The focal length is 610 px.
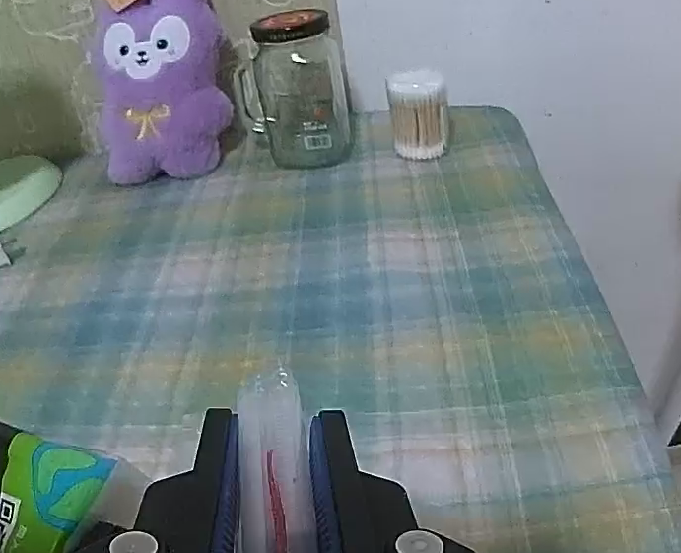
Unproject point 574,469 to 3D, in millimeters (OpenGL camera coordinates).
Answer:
(120, -96, -281)

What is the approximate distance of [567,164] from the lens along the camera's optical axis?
0.694 metres

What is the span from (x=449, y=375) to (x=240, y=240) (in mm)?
220

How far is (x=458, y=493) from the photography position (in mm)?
282

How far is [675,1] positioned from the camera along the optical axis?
0.565 m

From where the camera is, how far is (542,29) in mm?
598

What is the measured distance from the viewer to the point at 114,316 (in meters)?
0.426

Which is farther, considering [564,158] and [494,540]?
[564,158]

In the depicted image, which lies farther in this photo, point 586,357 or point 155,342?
point 155,342

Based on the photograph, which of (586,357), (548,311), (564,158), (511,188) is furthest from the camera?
(564,158)

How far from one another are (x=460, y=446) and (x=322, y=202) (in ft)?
0.889

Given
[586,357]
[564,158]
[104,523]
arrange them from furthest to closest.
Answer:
[564,158]
[586,357]
[104,523]

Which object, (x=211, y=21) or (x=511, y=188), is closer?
(x=511, y=188)

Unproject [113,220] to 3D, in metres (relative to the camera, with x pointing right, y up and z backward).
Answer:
(-0.213, 0.053, -0.543)

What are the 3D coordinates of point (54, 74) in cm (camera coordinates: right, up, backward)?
(-32.8, 23.8, -62.4)

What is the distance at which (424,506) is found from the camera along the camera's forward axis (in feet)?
0.912

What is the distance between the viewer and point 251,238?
485mm

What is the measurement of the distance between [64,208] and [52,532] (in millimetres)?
537

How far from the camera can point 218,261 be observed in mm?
465

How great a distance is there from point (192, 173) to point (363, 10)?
24.7 centimetres

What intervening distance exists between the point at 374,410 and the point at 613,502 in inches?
5.48

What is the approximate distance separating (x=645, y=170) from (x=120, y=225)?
617 millimetres

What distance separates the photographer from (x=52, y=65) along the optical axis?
2.025ft
